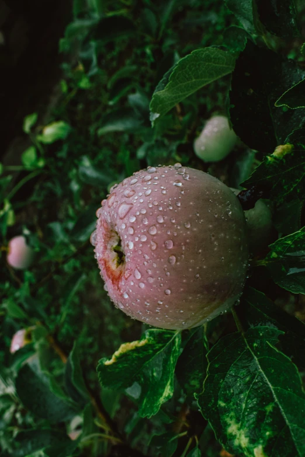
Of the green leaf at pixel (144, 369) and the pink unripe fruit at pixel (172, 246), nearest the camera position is the pink unripe fruit.
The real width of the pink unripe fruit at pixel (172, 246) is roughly 6.8 cm.
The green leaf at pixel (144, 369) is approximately 3.6 cm in width.
